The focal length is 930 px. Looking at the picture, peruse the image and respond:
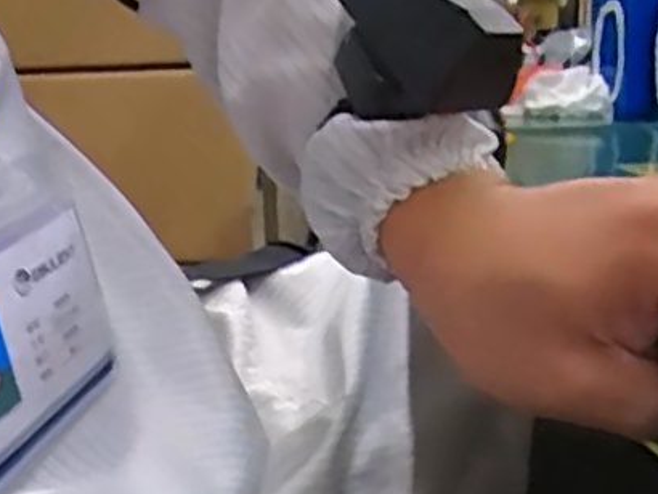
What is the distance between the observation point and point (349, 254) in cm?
33.8

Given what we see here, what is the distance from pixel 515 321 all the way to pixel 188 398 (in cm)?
14.2

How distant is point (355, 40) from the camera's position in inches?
12.12

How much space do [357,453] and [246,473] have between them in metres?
0.15

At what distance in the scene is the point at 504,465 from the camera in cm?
51.5

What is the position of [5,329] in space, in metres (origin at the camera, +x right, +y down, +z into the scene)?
(-0.093, 0.024, 0.265)

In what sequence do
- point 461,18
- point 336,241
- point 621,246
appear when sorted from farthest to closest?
point 336,241 > point 461,18 > point 621,246

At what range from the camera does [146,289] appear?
1.278 ft

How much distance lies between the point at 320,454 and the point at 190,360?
0.226 ft

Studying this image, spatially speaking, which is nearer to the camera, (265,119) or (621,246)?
(621,246)

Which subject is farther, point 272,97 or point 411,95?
point 272,97

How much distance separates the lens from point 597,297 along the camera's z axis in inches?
9.94

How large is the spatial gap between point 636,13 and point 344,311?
0.74m

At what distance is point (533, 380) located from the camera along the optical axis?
27.2 centimetres

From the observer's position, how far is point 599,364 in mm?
262

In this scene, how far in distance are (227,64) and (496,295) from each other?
0.493 feet

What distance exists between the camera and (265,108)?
13.81 inches

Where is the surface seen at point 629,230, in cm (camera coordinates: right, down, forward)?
(7.8, -0.4, 24.9)

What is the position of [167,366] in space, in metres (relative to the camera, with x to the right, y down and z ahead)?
(-0.063, 0.047, 0.361)

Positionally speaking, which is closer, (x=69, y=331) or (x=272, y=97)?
(x=69, y=331)

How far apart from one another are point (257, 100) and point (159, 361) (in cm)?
10.8

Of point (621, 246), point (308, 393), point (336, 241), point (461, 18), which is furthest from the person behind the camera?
point (308, 393)

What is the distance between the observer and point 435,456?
54.1cm
